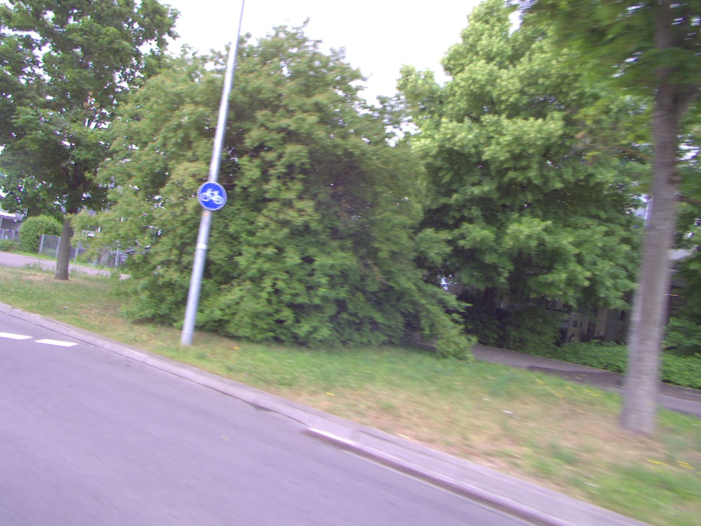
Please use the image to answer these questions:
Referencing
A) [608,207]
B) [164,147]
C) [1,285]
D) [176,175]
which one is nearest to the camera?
[176,175]

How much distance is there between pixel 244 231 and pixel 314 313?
1857 millimetres

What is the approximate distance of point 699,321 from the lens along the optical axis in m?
13.4

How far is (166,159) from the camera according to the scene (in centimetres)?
777

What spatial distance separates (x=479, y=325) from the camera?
570 inches

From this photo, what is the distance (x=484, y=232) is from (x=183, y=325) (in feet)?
24.1

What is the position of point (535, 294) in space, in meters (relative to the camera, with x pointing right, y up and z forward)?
(4.87, -0.81, 11.56)

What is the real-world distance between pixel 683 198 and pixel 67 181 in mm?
13992

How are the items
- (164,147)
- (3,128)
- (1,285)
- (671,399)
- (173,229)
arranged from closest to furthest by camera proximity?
(173,229) < (164,147) < (671,399) < (1,285) < (3,128)

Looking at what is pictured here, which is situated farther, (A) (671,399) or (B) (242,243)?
(A) (671,399)

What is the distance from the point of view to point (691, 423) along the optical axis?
21.4 ft

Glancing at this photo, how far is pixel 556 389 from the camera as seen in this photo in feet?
24.3

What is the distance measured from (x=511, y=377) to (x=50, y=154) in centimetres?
1272

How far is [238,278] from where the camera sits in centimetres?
796

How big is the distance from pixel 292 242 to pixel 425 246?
308 cm

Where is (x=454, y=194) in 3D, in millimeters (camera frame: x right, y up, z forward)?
(2981, 1876, 12552)

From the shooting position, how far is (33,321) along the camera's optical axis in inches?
285

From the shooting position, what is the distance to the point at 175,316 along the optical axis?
7.77 metres

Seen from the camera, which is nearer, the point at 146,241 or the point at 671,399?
the point at 146,241

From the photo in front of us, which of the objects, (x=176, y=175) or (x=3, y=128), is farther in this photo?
(x=3, y=128)

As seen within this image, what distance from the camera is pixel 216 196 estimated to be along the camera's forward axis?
6684 millimetres

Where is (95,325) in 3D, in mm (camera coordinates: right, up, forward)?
(-4273, -1016, 7088)

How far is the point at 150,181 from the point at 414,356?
19.8 feet
